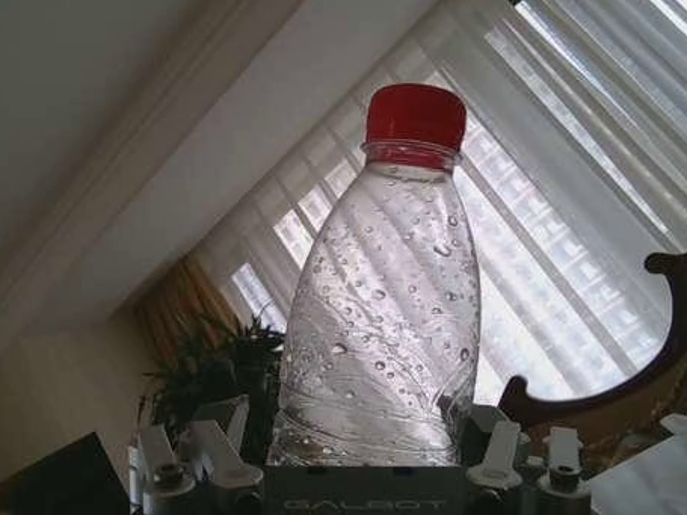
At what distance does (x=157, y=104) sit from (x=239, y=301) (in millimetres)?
1227

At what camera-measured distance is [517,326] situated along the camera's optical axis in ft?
7.93

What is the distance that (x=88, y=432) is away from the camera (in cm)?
254.3

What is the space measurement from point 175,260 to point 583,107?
1982mm

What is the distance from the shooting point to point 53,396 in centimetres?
252.8

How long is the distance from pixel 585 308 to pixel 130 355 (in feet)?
7.12

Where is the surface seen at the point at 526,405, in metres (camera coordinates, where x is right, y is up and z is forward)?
(0.569, -0.463, 1.852)

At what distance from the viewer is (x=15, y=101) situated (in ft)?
6.00

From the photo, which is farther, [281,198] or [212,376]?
[281,198]

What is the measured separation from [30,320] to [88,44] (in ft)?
4.31

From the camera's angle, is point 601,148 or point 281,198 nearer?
point 601,148

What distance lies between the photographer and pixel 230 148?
2.38 metres

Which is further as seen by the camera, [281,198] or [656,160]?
[281,198]

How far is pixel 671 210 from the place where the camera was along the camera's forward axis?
2.19 meters

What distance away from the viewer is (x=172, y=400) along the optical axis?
215.6 centimetres

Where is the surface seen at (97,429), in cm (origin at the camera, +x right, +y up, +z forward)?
(-110.9, -77.8, 258.5)

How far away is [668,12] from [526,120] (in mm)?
595

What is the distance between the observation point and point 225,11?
1.99m

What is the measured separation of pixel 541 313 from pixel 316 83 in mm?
1281

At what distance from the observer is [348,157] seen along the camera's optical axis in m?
2.76

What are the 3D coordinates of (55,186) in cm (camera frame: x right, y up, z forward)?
(-113.5, 27.9, 228.2)
